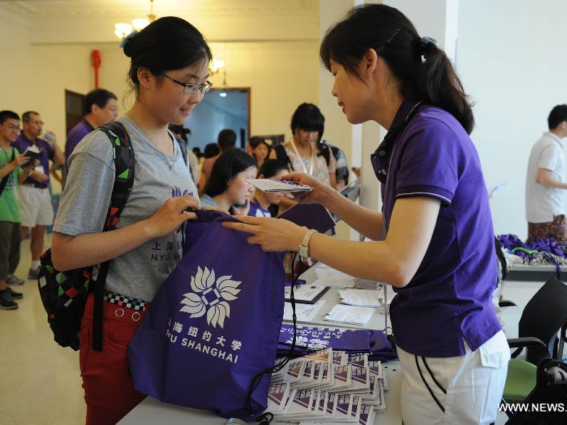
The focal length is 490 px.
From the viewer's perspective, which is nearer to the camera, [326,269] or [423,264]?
[423,264]

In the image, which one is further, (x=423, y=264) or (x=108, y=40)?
(x=108, y=40)

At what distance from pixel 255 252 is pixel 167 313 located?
10.4 inches

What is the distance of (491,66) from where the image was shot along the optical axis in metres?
6.60

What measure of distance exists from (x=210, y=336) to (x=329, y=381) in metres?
0.35

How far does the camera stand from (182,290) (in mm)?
1176

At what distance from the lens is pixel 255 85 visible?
34.8 feet

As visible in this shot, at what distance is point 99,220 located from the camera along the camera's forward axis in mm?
1152

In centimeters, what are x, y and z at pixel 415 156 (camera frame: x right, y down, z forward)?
(26, -11, 95)

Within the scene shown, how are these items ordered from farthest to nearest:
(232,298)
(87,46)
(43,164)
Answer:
(87,46) > (43,164) > (232,298)

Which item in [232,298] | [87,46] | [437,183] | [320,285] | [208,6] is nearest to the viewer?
[437,183]

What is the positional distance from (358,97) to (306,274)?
66.7 inches

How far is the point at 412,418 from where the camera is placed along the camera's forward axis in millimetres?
1106

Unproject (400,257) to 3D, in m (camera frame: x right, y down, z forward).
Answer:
(0.23, 0.09, 0.94)

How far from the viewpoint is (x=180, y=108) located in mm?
1268

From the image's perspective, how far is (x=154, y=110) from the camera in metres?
1.26

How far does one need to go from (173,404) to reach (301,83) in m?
9.85

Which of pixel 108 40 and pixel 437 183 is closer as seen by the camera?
pixel 437 183

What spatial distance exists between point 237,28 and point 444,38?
21.0 feet

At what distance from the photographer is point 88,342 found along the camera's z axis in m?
1.23

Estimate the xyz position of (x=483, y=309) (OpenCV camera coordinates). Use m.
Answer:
(0.43, 0.21, 1.04)

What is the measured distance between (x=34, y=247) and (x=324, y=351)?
473cm

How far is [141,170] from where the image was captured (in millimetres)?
1195
